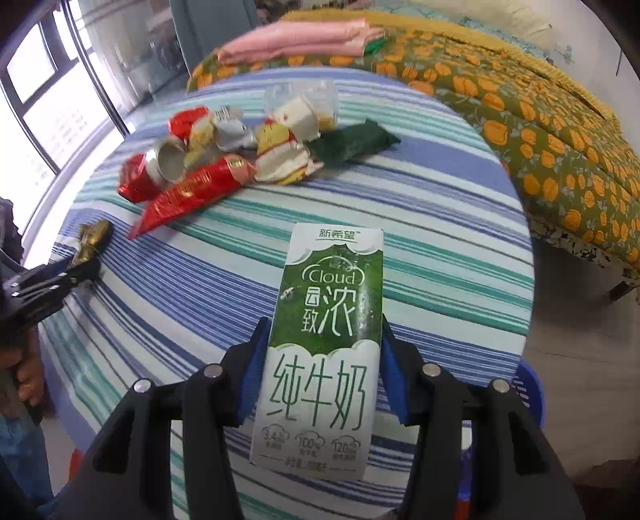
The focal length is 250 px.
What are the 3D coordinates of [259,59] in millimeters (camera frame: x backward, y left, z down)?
(-394, 135, -459)

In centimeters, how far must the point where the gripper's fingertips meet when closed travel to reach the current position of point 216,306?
7.8

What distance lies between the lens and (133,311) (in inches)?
6.32

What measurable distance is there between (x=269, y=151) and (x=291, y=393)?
0.19 metres

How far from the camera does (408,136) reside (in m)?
0.23

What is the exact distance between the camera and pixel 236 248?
0.587ft

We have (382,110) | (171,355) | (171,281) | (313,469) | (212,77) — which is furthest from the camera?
(212,77)

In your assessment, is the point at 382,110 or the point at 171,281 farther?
the point at 382,110

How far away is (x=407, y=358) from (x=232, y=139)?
0.760ft

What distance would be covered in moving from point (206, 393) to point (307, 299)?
2.24 inches

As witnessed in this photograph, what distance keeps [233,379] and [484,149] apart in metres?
0.32

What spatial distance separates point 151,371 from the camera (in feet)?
0.45

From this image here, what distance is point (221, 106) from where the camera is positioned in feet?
1.02

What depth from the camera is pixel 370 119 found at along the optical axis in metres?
0.25

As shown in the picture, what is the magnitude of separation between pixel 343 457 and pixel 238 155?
0.809 feet

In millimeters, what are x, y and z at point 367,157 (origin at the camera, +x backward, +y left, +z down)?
(-215, -45, -102)

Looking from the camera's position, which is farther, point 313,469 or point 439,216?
point 439,216

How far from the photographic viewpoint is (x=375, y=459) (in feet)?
0.34

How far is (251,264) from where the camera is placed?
0.17m

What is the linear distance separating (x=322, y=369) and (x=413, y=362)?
1.37 inches

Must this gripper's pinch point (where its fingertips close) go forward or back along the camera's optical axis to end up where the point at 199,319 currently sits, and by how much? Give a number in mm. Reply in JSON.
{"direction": "forward", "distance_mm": 25}

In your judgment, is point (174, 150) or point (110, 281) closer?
point (110, 281)

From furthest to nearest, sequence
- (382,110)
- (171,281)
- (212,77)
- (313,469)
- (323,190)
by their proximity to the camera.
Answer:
(212,77) > (382,110) > (323,190) > (171,281) > (313,469)

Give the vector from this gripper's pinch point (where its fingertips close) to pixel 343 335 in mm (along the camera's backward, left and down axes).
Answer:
(34, -8, -8)

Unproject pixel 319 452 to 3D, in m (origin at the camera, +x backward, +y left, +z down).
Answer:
(-0.074, 0.000, 0.071)

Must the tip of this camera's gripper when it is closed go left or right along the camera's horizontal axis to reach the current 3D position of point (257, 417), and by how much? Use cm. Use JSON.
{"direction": "left", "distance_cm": 2.6}

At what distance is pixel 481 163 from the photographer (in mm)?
207
